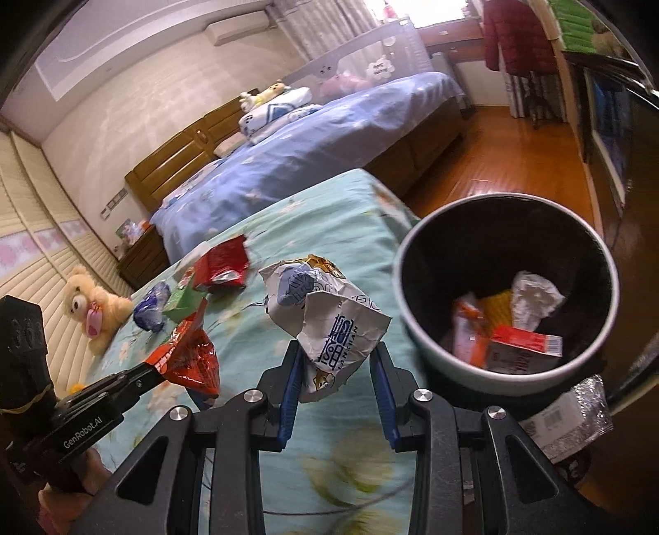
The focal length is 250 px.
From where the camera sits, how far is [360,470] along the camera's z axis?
0.107 m

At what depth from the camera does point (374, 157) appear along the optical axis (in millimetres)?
832

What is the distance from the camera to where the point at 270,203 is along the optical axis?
2.053 feet

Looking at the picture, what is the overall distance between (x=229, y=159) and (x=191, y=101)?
1.032 metres

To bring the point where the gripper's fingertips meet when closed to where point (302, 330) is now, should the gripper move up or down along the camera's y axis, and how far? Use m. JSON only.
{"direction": "up", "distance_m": 0.019}

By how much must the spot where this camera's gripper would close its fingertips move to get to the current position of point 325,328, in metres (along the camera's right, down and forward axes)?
(-0.005, -0.020, -0.037)

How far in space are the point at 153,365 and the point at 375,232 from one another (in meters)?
0.215

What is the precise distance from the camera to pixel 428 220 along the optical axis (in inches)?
9.23

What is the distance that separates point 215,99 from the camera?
1925 mm

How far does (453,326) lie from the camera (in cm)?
26.0

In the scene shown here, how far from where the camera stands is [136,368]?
12.1cm

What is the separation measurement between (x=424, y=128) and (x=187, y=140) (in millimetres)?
2135

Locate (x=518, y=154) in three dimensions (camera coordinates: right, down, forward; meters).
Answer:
(1.039, -0.727, 1.024)

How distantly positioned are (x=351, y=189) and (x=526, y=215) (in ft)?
0.721

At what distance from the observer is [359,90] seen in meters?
1.631

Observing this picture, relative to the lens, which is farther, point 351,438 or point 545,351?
point 545,351

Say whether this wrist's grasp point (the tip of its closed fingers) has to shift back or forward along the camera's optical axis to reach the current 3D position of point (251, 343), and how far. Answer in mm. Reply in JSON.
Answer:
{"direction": "forward", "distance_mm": 80}

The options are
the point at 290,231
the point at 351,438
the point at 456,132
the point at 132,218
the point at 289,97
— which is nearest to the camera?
the point at 351,438

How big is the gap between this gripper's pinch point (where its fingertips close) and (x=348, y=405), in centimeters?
3.7

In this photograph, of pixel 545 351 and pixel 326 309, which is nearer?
pixel 326 309

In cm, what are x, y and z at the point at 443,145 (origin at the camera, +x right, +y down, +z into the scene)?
(61.6, -77.4, 119.4)

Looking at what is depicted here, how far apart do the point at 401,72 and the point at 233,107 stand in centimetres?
175.1

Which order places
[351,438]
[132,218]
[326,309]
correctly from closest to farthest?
[326,309], [351,438], [132,218]

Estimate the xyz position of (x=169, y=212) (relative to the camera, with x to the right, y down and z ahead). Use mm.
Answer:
(-967, -413, 1228)

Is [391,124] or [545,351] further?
[391,124]

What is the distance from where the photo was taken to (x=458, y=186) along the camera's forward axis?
1037 millimetres
